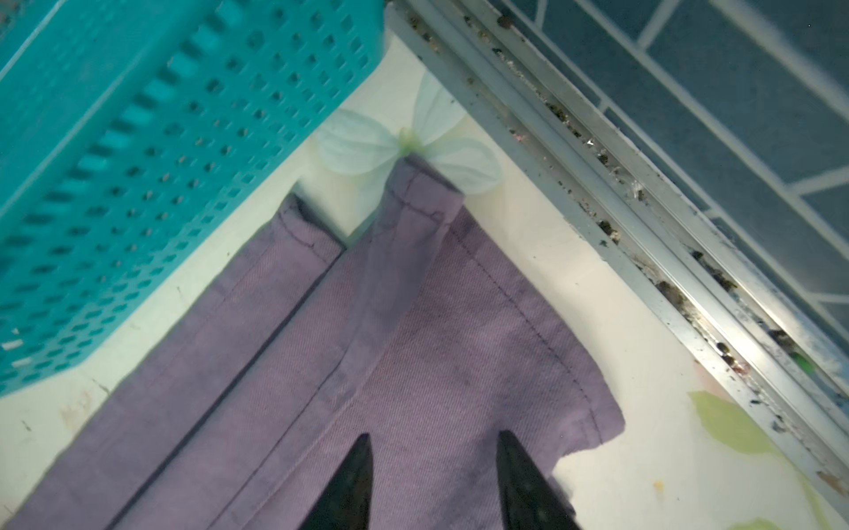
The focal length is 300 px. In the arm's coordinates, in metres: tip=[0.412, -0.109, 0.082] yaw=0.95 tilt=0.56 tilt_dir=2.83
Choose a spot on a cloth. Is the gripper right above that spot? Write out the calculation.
Cloth: pixel (426, 352)
Spot straight below the gripper: (452, 382)
Error right in the image ~ -0.014 m
Error up in the image ~ 0.015 m
Image right, in the arm's axes = (cos(yaw), sin(yaw)) = (cos(0.95), sin(0.95)) = (0.582, 0.813)
Image up, in the arm's axes = (-sin(yaw), cos(yaw)) = (-0.813, 0.582)
Move = error right * image right + error up * image up = -0.014 * (0.582, 0.813) + 0.015 * (-0.813, 0.582) = (-0.020, -0.003) m
New position = tip + move = (0.412, -0.109) + (-0.020, -0.003) = (0.392, -0.112) m
Distance to move = sqrt((-0.020)**2 + (-0.003)**2) = 0.02022 m
Lined up (within 0.02 m)? 0.02022 >= 0.02, so no
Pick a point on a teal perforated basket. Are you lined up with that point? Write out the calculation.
Teal perforated basket: pixel (160, 100)
Spot straight below the gripper: (452, 382)
Error right in the image ~ -0.082 m
Error up in the image ~ 0.100 m
Image right, in the arm's axes = (cos(yaw), sin(yaw)) = (cos(0.95), sin(0.95)) = (0.582, 0.813)
Image up, in the arm's axes = (-sin(yaw), cos(yaw)) = (-0.813, 0.582)
Move = error right * image right + error up * image up = -0.082 * (0.582, 0.813) + 0.100 * (-0.813, 0.582) = (-0.129, -0.008) m
New position = tip + move = (0.412, -0.109) + (-0.129, -0.008) = (0.283, -0.117) m
Distance to move = sqrt((-0.129)**2 + (-0.008)**2) = 0.129 m
Lined up (within 0.02 m)? 0.129 >= 0.02, so no
